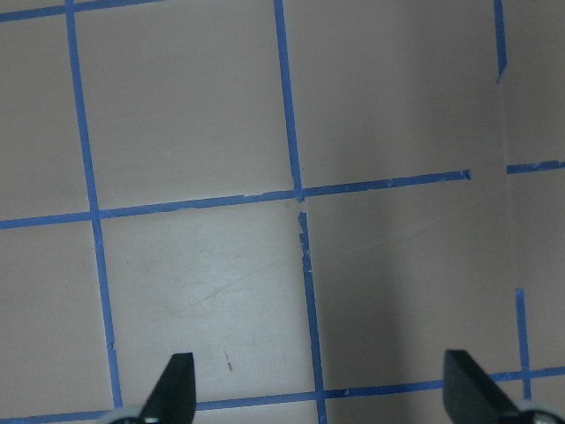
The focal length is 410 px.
d(the spot at x=193, y=326, the spot at x=23, y=53) (cm): 37.1
Euclidean distance the spot at x=531, y=338 to the spot at x=254, y=179 (cm): 36.8
distance from camera to the spot at x=236, y=388 (cm): 48.3
Euclidean distance the spot at x=427, y=365 to the spot at x=236, y=388 (cm): 22.6
camera-to-spot at x=541, y=31 distance (cm): 45.4
depth at the spot at x=254, y=179 (cm): 47.0
the spot at x=23, y=53 range from camera (cm): 46.8
the spot at x=427, y=365 depth from viewpoint (cm): 47.6
